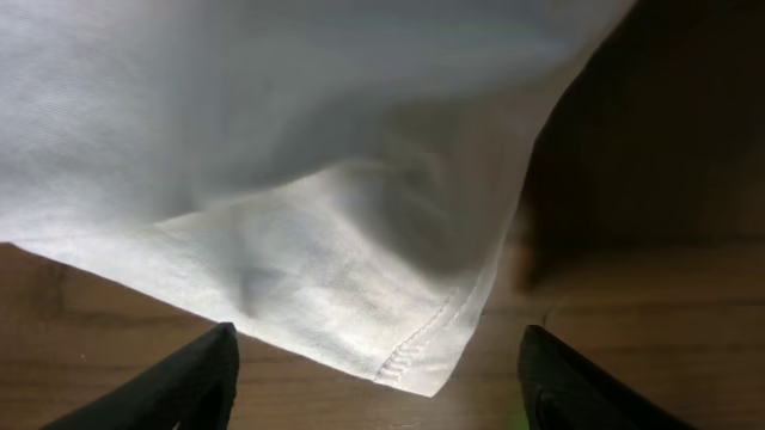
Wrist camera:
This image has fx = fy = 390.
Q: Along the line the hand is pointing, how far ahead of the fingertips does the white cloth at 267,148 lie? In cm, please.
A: 2.0 centimeters
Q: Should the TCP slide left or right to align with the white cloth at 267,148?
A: Left
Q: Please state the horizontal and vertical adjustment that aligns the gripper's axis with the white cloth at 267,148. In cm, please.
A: Left by 2.7 centimeters and up by 4.6 centimeters
